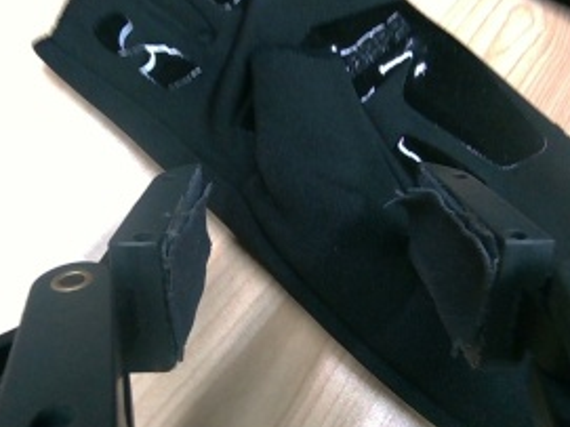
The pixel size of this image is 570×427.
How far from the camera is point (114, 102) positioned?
0.373 feet

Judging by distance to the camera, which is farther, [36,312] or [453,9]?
[453,9]

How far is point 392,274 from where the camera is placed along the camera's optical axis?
0.343ft

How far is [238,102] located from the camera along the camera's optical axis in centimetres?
12.5

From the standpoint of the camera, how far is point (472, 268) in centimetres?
7.8

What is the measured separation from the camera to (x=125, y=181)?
4.76 inches

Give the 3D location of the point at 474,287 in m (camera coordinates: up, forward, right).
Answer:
(-0.012, 0.078, 0.032)

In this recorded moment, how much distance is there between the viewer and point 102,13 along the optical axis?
124 millimetres

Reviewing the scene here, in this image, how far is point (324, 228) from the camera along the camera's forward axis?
10.8cm

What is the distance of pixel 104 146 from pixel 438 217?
0.086 meters

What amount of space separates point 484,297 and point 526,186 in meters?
0.071

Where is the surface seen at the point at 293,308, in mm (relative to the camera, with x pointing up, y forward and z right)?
(-23, 114, 2)

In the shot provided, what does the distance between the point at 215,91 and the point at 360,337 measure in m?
0.074

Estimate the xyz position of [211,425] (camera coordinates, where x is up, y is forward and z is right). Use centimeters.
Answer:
(-5.0, 10.7, -1.7)

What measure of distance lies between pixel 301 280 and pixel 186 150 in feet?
0.142

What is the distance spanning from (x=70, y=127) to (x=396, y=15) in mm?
110

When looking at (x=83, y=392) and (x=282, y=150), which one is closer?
(x=83, y=392)

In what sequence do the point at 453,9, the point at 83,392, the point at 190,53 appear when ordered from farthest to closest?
the point at 453,9
the point at 190,53
the point at 83,392

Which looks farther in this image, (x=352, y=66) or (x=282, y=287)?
(x=352, y=66)

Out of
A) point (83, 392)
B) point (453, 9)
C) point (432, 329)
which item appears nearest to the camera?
point (83, 392)

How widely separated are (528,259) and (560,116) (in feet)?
0.380

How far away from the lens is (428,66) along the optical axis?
14.4 centimetres

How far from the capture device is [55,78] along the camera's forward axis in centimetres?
12.5
